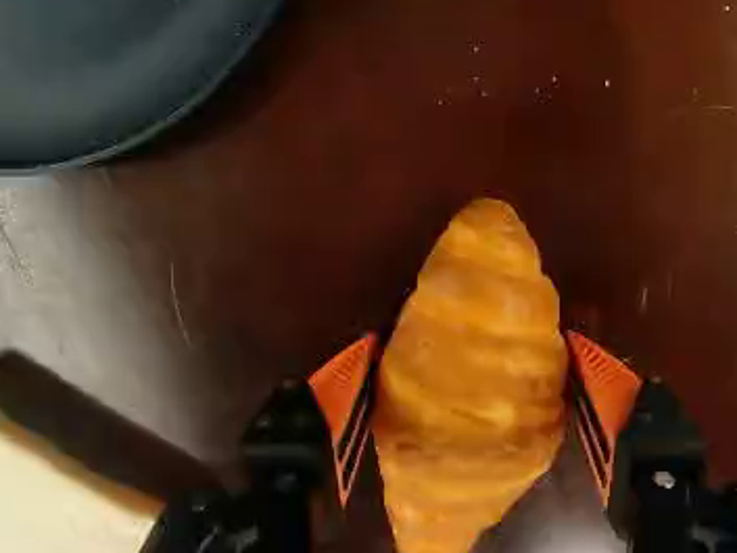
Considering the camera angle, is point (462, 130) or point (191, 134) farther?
point (191, 134)

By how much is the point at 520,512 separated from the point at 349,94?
18.1cm

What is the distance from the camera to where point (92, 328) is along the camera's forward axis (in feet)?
0.745

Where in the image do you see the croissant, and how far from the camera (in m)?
(468,433), 0.150 m

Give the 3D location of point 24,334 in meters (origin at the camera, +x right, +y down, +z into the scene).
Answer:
(-0.139, 0.024, 0.236)

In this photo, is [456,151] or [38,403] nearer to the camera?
[456,151]

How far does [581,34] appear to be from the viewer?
0.153m

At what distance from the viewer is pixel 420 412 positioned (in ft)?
0.505

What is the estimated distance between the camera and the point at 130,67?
187 mm

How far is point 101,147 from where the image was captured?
18.8cm

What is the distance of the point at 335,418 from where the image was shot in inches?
5.88

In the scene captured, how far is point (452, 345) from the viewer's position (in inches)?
6.00

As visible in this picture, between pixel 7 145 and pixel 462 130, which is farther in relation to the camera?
pixel 7 145

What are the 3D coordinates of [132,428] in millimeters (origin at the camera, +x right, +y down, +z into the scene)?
(-98, 65, 236)

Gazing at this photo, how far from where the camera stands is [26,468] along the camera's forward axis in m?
0.222

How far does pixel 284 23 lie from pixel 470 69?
0.064m

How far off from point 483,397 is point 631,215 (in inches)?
3.30

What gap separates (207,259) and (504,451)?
0.132 metres
